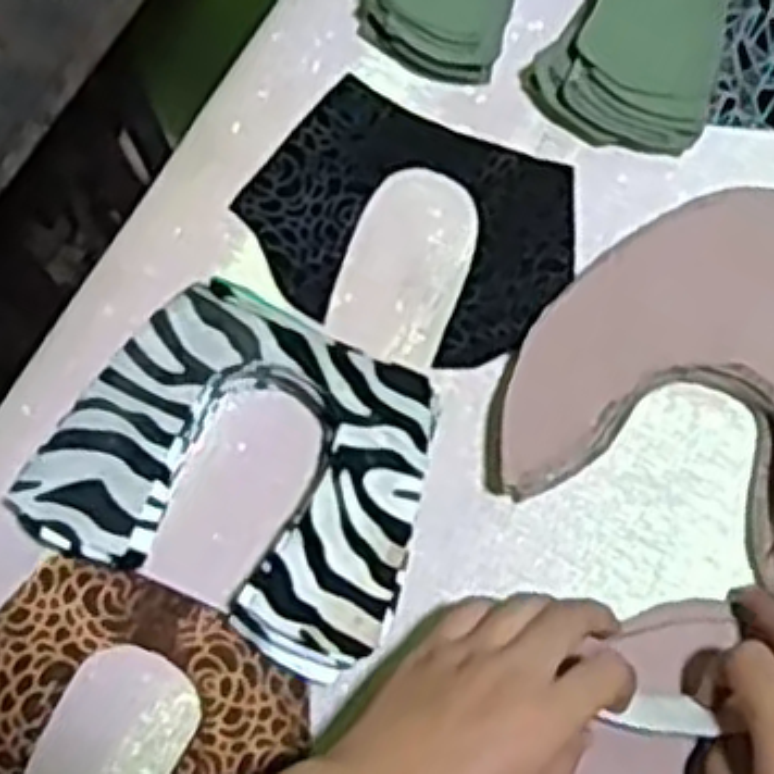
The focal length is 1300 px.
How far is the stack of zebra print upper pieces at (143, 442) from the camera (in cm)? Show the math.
Endpoints: (58, 422), (400, 597)
Physical size ≈ 16.6 cm
Apparent size = √((400 - 58)² + (597 - 422)²) = 384 px
Distance from the camera = focal length × physical size / apparent size = 1300 × 16.6 / 384 = 56.2 cm
